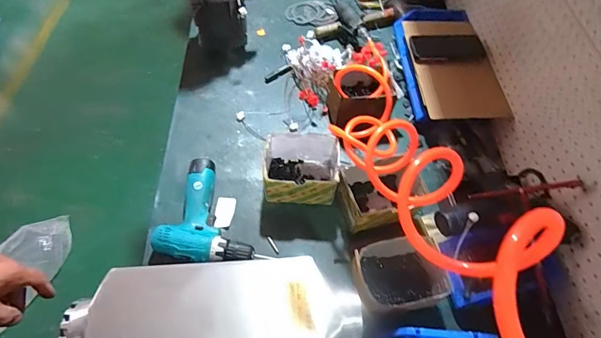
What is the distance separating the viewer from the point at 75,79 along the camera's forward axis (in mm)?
1937

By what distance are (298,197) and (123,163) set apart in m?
1.135

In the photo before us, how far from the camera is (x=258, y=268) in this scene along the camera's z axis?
50.8 cm

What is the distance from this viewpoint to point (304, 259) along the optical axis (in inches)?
20.50

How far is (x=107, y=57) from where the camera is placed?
200.9cm

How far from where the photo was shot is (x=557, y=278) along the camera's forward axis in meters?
0.668

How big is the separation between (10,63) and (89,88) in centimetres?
44.5

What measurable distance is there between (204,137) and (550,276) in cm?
74.2

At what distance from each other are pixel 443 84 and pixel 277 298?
2.179 feet

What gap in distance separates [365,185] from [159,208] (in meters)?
0.428

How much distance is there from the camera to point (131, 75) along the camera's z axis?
6.323 ft

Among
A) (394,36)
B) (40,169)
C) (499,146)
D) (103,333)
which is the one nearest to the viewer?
(103,333)

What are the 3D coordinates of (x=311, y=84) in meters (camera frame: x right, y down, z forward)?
(0.026, -0.209, 0.939)

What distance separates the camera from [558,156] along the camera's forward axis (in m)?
0.682

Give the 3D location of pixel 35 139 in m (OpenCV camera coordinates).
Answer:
(-1.199, -0.136, 1.720)

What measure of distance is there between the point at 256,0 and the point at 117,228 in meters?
1.072

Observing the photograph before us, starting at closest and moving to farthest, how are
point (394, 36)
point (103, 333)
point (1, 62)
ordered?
point (103, 333) < point (394, 36) < point (1, 62)

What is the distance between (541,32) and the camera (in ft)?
2.387

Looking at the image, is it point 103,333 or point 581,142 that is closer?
point 103,333

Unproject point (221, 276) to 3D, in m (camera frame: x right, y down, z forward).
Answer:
(-0.103, 0.141, 0.500)

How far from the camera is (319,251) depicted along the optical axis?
732 millimetres

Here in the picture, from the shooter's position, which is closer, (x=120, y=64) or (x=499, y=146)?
(x=499, y=146)
